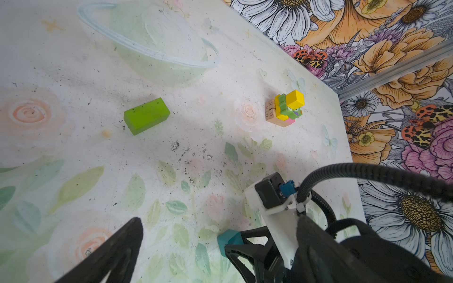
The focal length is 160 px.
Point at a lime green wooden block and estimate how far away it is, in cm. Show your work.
Position in the image: (146, 115)
Opposite edges: (127, 125), (165, 105)
Size in pixels = √((165 − 127)² + (125 − 105)²) = 43 px
Physical size ≈ 6.4 cm
Distance = focal length × physical size / size in pixels = 160 × 6.4 / 43 = 23.8 cm
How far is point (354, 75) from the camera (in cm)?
73.9
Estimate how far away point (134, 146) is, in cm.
25.0
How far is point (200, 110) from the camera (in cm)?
33.5
